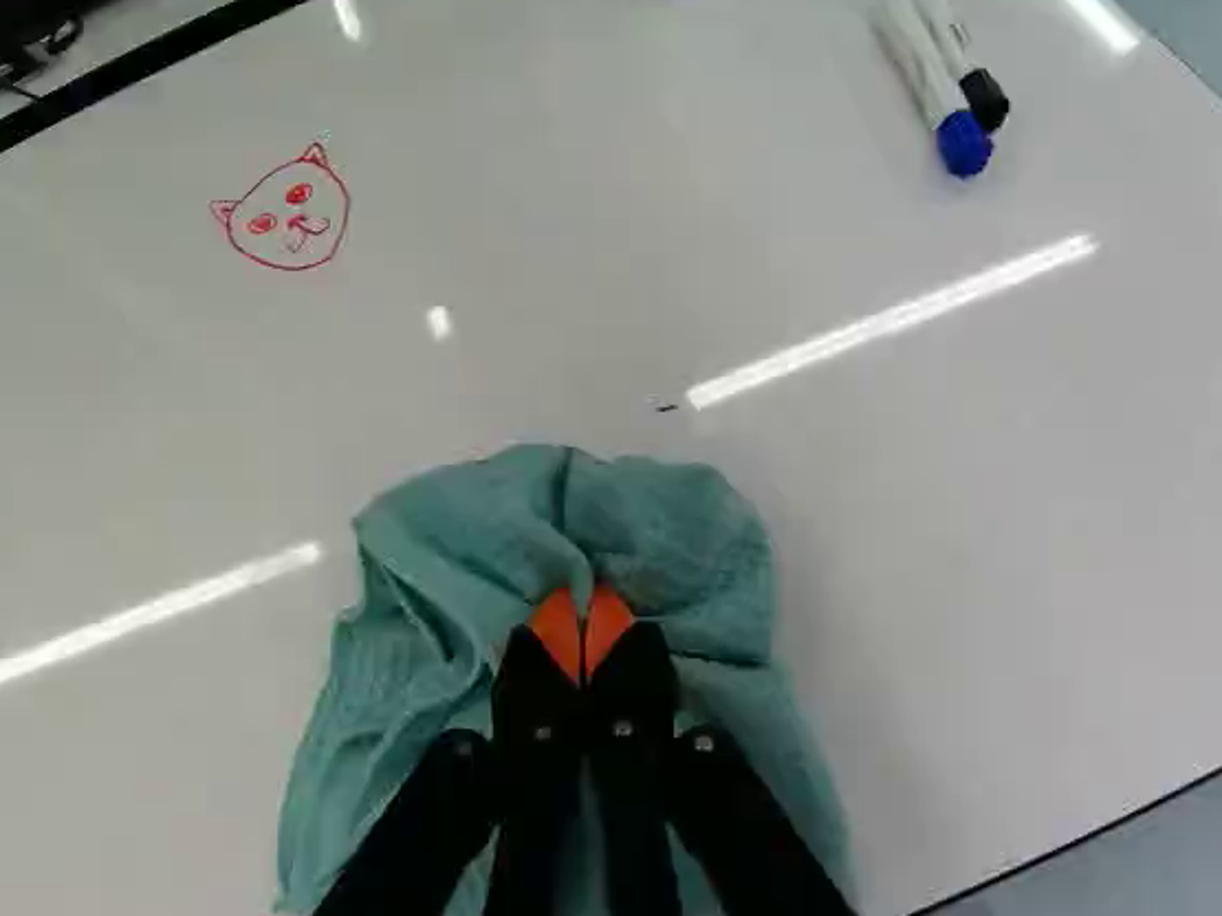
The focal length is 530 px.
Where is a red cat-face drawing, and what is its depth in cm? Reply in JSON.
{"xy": [287, 223], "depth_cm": 30.0}
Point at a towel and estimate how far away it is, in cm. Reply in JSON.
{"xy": [467, 542], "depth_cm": 19.4}
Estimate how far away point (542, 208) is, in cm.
28.0
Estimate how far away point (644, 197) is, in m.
0.27
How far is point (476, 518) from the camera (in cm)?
19.5
